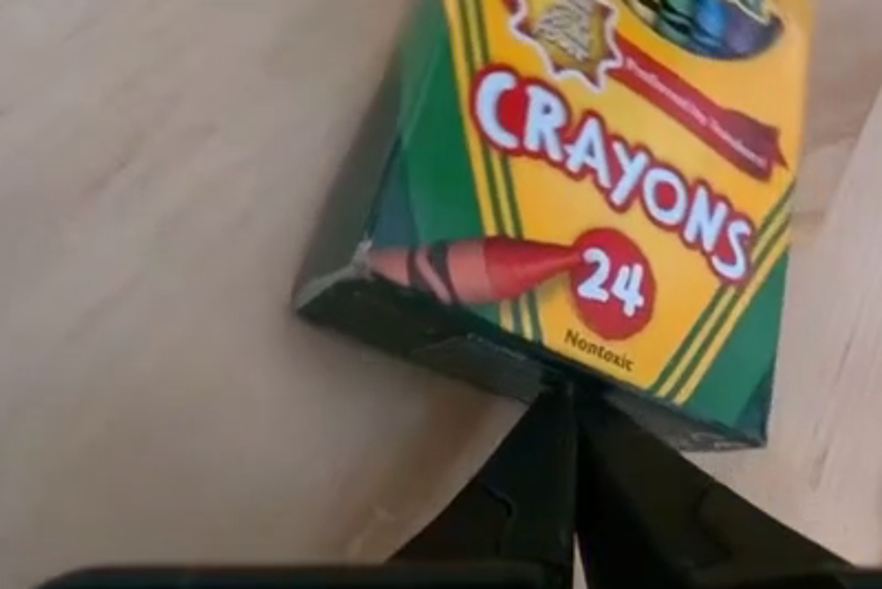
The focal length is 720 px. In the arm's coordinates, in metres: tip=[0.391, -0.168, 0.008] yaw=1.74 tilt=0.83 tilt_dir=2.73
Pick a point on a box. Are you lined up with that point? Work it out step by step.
Box: pixel (574, 268)
Going straight down, the gripper lands at: (530, 440)
Gap right in the picture ≈ -0.011 m (as if seen from straight overhead; perspective puts the point's pixel right of the landing spot)
Gap up in the picture ≈ 0.020 m
Picture right, in the arm's axes = (cos(yaw), sin(yaw)) = (cos(1.74), sin(1.74)) = (-0.168, 0.986)
Picture up, in the arm's axes = (-sin(yaw), cos(yaw)) = (-0.986, -0.168)
Move = gap right × picture right + gap up × picture up = -0.011 × (-0.168, 0.986) + 0.020 × (-0.986, -0.168) = (-0.018, -0.014) m
Goal = tip + move = (0.391, -0.168) + (-0.018, -0.014) = (0.373, -0.182) m
Length of the move = √((-0.018)² + (-0.014)²) = 0.023 m
Lined up (within 0.02 m)? 0.023 ≥ 0.02, so no
